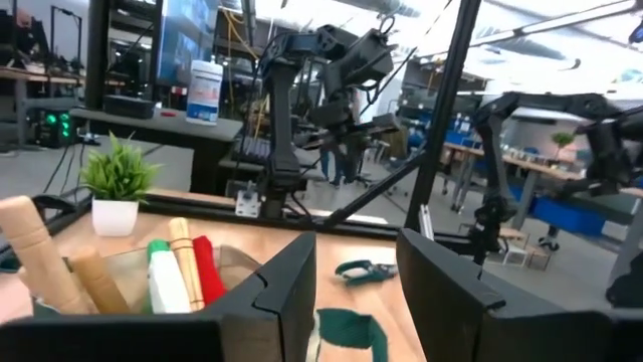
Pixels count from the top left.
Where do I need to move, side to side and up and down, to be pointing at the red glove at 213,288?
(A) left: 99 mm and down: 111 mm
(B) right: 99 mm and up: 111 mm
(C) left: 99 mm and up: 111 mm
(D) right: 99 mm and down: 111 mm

(A) left: 99 mm and down: 111 mm

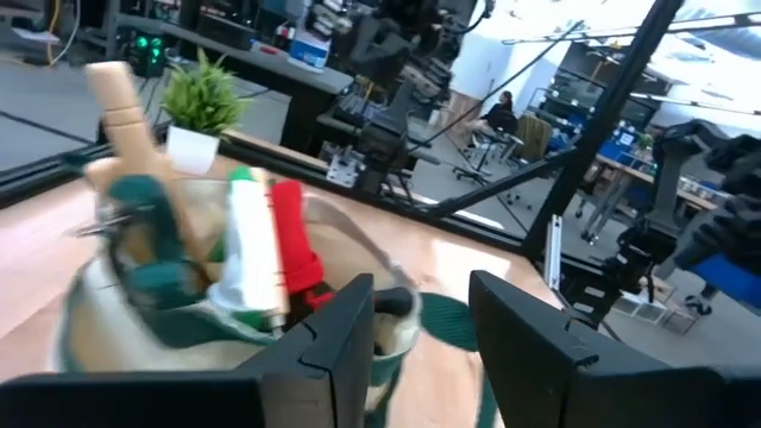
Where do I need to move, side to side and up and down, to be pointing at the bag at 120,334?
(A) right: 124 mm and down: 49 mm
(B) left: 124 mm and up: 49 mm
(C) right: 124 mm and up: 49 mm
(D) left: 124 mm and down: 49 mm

(D) left: 124 mm and down: 49 mm

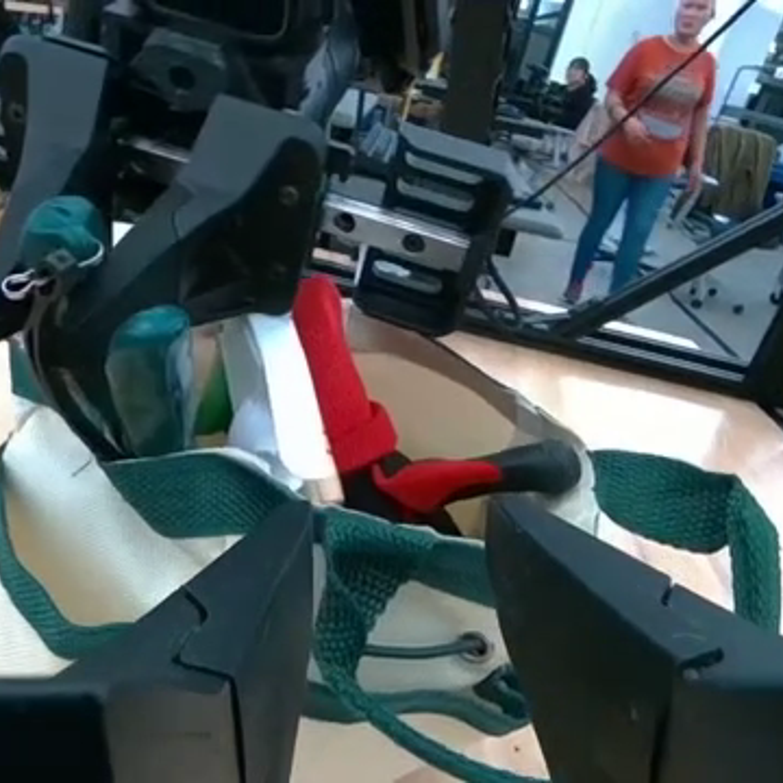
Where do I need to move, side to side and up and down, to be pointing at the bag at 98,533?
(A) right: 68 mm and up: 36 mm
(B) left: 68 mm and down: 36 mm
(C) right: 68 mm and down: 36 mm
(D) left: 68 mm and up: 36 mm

(B) left: 68 mm and down: 36 mm

